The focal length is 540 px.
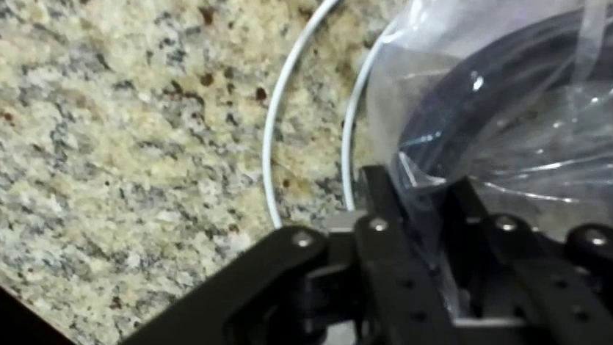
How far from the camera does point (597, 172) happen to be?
17.3cm

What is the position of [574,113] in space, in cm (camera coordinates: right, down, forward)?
(8.6, -1.9, 17.0)

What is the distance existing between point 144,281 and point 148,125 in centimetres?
7.4

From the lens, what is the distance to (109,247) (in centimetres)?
23.4

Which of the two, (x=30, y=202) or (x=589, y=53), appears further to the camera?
(x=30, y=202)

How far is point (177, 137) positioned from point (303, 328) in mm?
108

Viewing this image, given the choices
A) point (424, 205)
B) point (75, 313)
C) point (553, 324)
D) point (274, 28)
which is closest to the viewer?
point (553, 324)

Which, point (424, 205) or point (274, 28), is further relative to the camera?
point (274, 28)

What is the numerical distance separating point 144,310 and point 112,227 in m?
0.043

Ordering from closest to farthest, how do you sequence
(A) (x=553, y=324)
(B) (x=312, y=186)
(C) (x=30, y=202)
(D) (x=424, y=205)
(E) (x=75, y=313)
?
(A) (x=553, y=324), (D) (x=424, y=205), (B) (x=312, y=186), (C) (x=30, y=202), (E) (x=75, y=313)

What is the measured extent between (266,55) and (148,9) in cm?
4.4

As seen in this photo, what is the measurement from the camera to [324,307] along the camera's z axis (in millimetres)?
122

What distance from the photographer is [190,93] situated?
19.7 centimetres

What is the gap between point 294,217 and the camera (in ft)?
0.699

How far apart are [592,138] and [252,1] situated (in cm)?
12.0

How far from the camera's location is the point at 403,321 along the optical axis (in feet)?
0.290

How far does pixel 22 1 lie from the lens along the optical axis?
0.630 ft

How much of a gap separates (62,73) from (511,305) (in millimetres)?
174

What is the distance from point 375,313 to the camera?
9.2 cm

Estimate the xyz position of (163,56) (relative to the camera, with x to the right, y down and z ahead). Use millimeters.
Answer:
(-51, -42, 193)

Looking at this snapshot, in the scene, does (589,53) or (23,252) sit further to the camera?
(23,252)

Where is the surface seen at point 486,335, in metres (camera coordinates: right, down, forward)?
(0.031, 0.028, 0.095)

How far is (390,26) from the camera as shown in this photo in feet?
0.569
